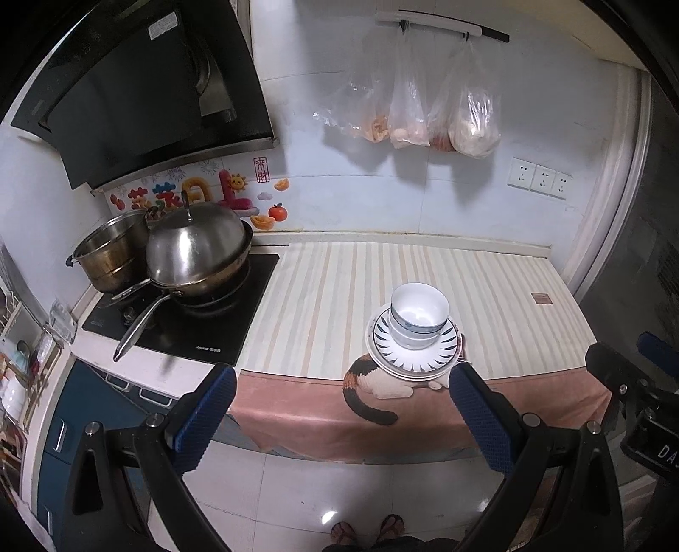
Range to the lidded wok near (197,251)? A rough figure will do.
The depth is 480 mm.

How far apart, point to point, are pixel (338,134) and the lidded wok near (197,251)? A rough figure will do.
Looks like 431 mm.

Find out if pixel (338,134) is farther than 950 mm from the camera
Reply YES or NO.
NO.

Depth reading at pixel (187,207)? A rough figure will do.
Roughly 470 mm from the viewpoint.

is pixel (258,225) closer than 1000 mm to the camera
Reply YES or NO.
YES.

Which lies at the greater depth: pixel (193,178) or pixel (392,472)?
That would be pixel (392,472).

